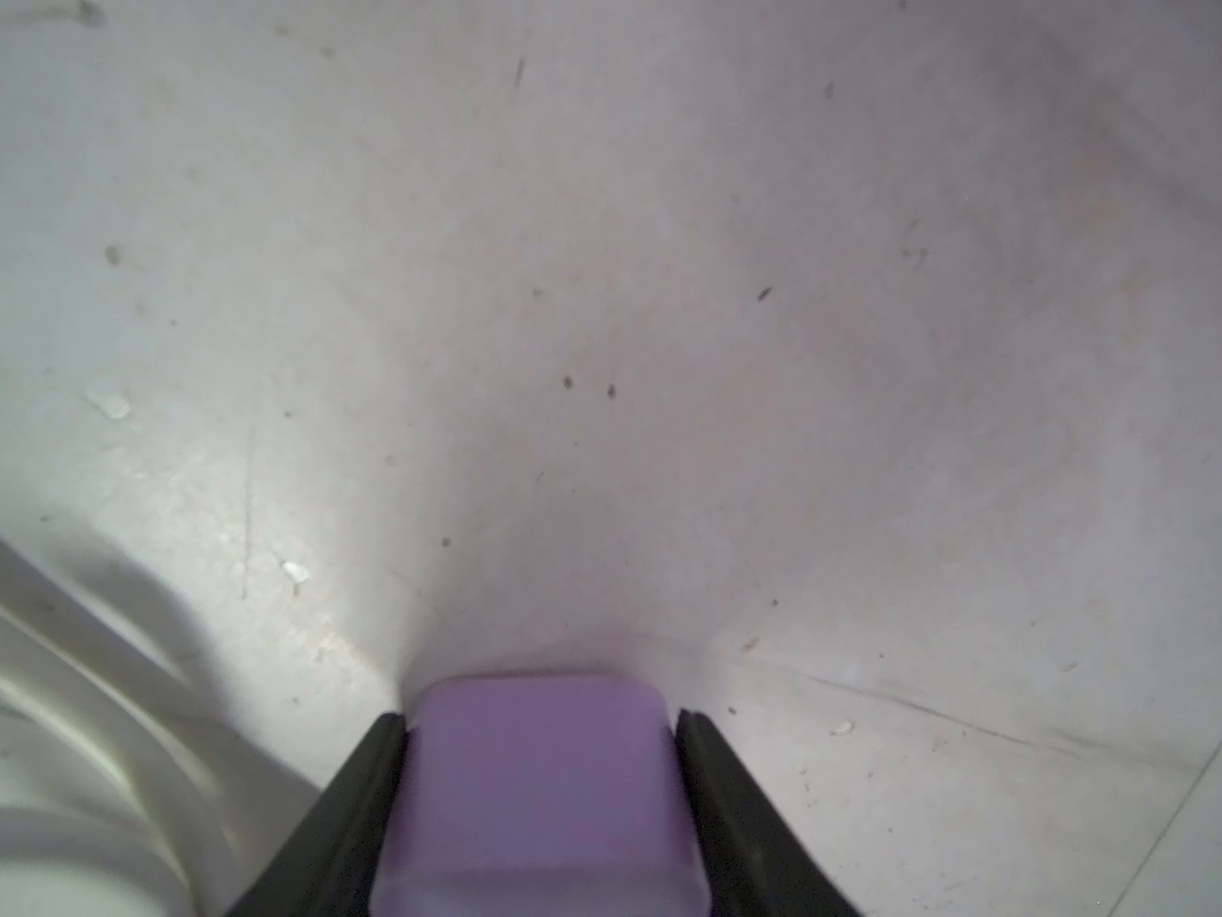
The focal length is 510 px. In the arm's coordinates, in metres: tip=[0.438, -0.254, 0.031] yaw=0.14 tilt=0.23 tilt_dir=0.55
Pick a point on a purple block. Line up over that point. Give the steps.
Purple block: pixel (539, 819)
Where the gripper would land: (548, 742)
Offset right in the picture ≈ -0.006 m
Offset up in the picture ≈ 0.008 m (measured parallel to the ground, though from here the point appears below the landing spot)
Picture right, in the arm's axes = (cos(yaw), sin(yaw)) = (cos(0.14), sin(0.14)) = (0.990, 0.140)
Picture up, in the arm's axes = (-sin(yaw), cos(yaw)) = (-0.140, 0.990)
Move = offset right * picture right + offset up * picture up = -0.006 * (0.990, 0.140) + 0.008 * (-0.140, 0.990) = (-0.007, 0.007) m
Goal = tip + move = (0.438, -0.254) + (-0.007, 0.007) = (0.431, -0.247) m
Length of the move = sqrt((-0.007)^2 + 0.007^2) = 0.010 m
Lined up before the move (within 0.02 m)? 0.010 < 0.02, so yes
